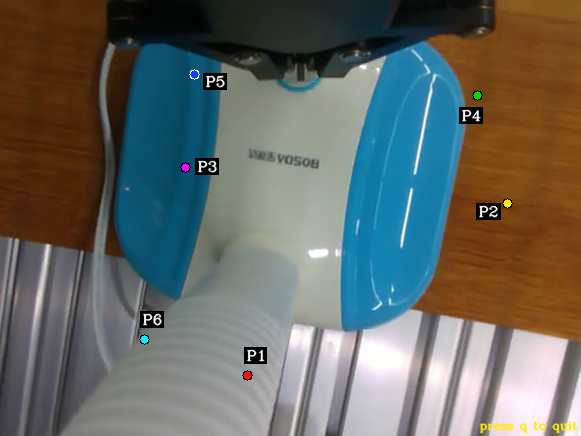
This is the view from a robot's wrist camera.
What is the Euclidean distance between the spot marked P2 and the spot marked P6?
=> My estimate is 0.216 m.
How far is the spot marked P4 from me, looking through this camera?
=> I'd estimate 0.278 m.
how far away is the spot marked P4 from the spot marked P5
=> My estimate is 0.141 m.
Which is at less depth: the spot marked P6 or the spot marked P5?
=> The spot marked P6 is in front.
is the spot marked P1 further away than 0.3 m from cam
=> No.
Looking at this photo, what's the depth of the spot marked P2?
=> I'd say 0.282 m.
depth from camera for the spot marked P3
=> About 0.262 m from the camera.
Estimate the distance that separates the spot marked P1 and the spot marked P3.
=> Just about 0.160 m.
